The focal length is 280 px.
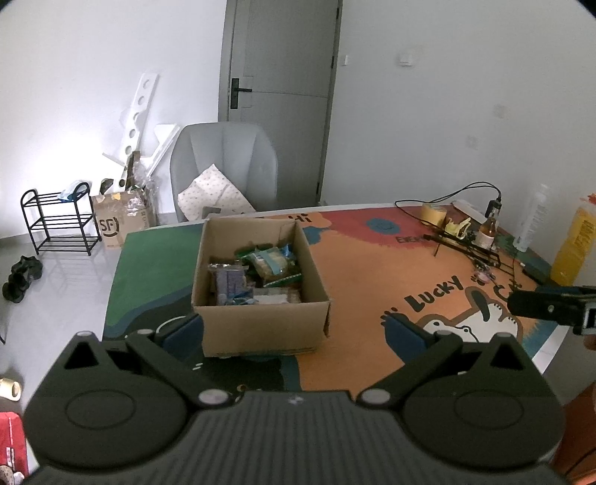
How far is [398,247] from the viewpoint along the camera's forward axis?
0.629 meters

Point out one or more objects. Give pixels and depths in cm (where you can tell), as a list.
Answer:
- grey chair (224, 168): 118.2 cm
- white bottle (532, 220)
- yellow container (573, 243)
- floor box (119, 222): 159.9 cm
- colourful table mat (364, 276): 51.8 cm
- open cardboard box (261, 320): 29.8 cm

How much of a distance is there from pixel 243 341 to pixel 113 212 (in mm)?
1724

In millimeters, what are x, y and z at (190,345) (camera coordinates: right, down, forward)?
(-44, 41, 107)

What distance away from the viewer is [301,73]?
179.3 cm

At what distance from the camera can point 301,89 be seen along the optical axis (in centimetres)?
186.7

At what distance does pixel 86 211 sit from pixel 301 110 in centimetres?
180.7

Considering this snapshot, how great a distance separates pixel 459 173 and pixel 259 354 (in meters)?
1.137

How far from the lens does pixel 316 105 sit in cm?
197.5

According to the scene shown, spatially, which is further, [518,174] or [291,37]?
[291,37]

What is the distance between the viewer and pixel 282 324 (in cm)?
30.7

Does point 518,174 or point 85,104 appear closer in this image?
point 518,174

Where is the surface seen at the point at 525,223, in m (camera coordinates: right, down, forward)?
(0.741, -0.083, 0.656)

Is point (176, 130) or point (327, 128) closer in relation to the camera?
point (176, 130)

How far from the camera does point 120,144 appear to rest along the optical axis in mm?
1577

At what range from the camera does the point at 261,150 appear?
3.820 ft

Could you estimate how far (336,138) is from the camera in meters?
2.015

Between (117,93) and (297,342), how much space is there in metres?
2.010
